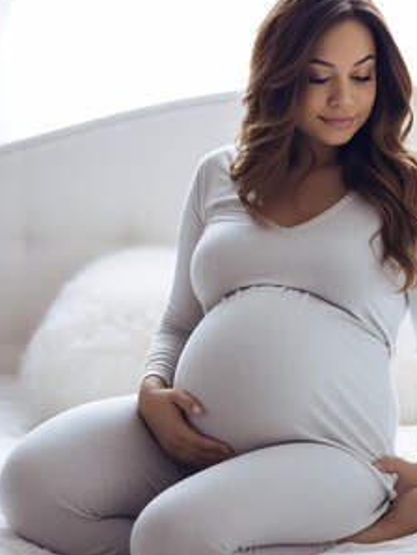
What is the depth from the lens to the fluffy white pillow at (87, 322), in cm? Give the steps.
Edge pixels: (173, 249), (37, 421)
Real span parallel to the image plane: about 41.9 cm
Apparent span = sqrt((173 - 37)^2 + (421 - 249)^2) = 219 px
Focal length: about 1280 px
Depth = focal length * real span / apparent span = 1280 * 41.9 / 219 = 244.9 cm
